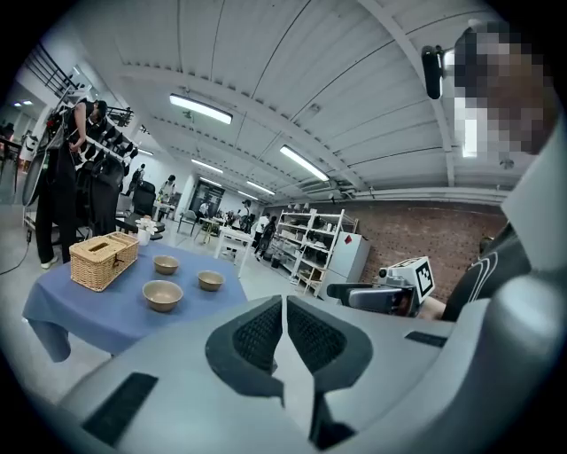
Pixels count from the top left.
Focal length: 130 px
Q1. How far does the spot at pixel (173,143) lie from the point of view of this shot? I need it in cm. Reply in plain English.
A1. The camera sees the spot at pixel (173,143) at a depth of 361.2 centimeters.

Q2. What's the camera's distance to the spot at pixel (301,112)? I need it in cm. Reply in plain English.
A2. The spot at pixel (301,112) is at a depth of 168.3 centimeters.

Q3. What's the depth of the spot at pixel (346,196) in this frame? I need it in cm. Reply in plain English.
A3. The camera is separated from the spot at pixel (346,196) by 330.3 centimeters.

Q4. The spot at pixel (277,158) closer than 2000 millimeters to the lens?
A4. no

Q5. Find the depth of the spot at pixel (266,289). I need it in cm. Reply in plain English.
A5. The estimated depth of the spot at pixel (266,289) from the camera is 232.9 centimeters.

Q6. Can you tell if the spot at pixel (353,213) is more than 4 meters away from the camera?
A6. no

